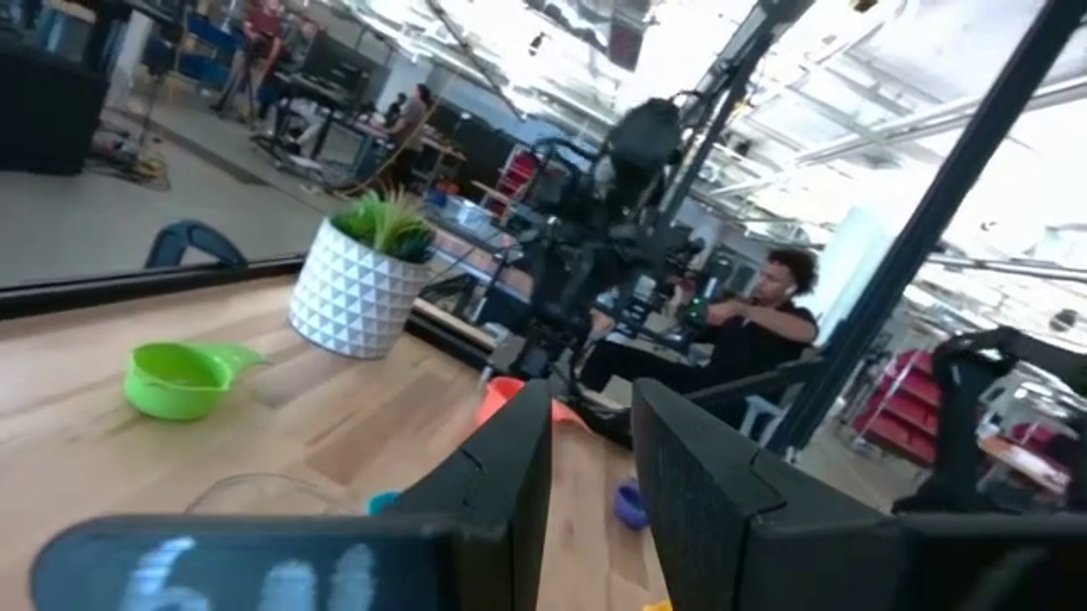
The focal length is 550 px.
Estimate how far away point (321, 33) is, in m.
4.979
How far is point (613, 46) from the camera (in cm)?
479.8
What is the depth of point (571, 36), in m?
4.849
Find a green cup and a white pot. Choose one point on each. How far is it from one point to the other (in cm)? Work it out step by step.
Green cup: pixel (182, 362), depth ≈ 42.1 cm
White pot: pixel (360, 287), depth ≈ 59.9 cm
Gap in the image plane ≈ 10.2 cm
Depth gap = 59.9 - 42.1 = 17.8 cm
Total distance = sqrt(gap in the image plane^2 + depth gap^2) = sqrt(10.2^2 + 17.8^2) = 20.5 cm
